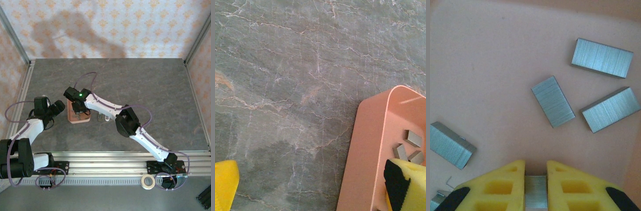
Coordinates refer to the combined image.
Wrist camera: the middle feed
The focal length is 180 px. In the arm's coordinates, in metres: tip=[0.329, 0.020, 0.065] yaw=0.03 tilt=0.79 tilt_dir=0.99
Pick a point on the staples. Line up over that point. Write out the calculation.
Staples: pixel (413, 138)
Going straight down, the gripper lands at: (276, 157)
Gap right in the image ≈ 0.166 m
Gap up in the image ≈ 0.010 m
Image right, in the arm's axes = (cos(yaw), sin(yaw)) = (cos(0.03), sin(0.03)) = (1.000, 0.030)
Image up, in the arm's axes = (-sin(yaw), cos(yaw)) = (-0.030, 1.000)
Move = gap right * image right + gap up * image up = 0.166 * (1.000, 0.030) + 0.010 * (-0.030, 1.000) = (0.166, 0.015) m
Target = tip + move = (0.329, 0.020) + (0.166, 0.015) = (0.495, 0.035) m
Distance to move = sqrt(0.166^2 + 0.015^2) = 0.167 m
Lined up already (within 0.02 m)? 0.167 >= 0.02, so no
